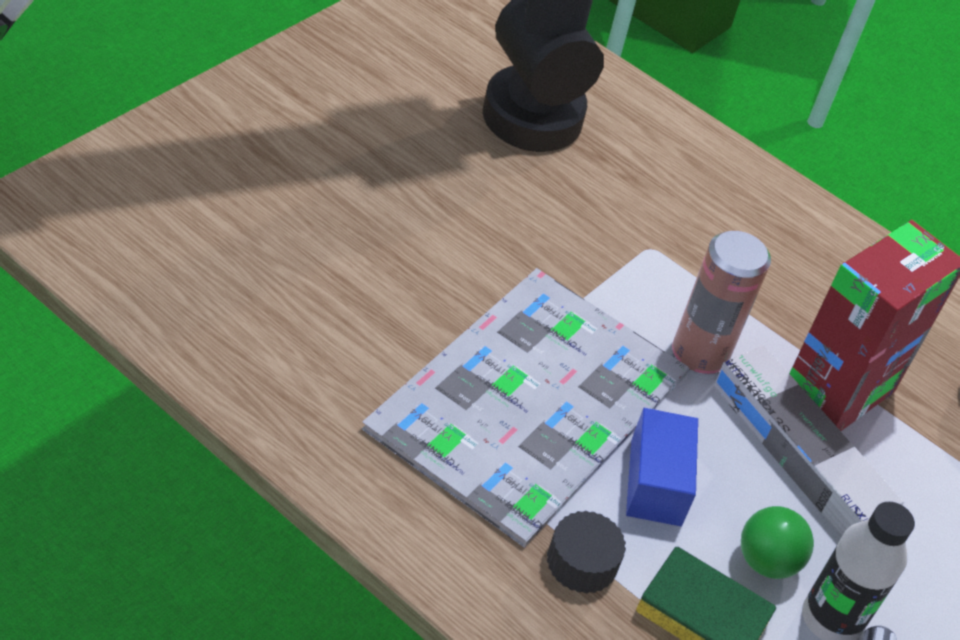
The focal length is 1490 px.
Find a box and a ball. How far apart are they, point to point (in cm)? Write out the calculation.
Box: at (875, 322), depth ≈ 118.5 cm
Ball: at (777, 542), depth ≈ 114.2 cm
Gap across the image ≈ 19.0 cm
Depth gap = 118.5 - 114.2 = 4.3 cm
Distance = sqrt(gap across the image^2 + depth gap^2) = sqrt(19.0^2 + 4.3^2) = 19.5 cm
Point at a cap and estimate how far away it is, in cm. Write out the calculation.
Pixel: (586, 551)
Edge pixels: (573, 589), (599, 514)
Apparent size = sqrt((599 - 573)^2 + (589 - 514)^2) = 79 px
Real size ≈ 6.2 cm
Depth = focal length * real size / apparent size = 1490 * 6.2 / 79 = 116.9 cm
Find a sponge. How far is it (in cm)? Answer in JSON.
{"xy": [702, 602], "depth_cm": 112.7}
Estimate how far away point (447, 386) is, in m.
1.249
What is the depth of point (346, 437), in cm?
121.1
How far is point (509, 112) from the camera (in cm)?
146.1
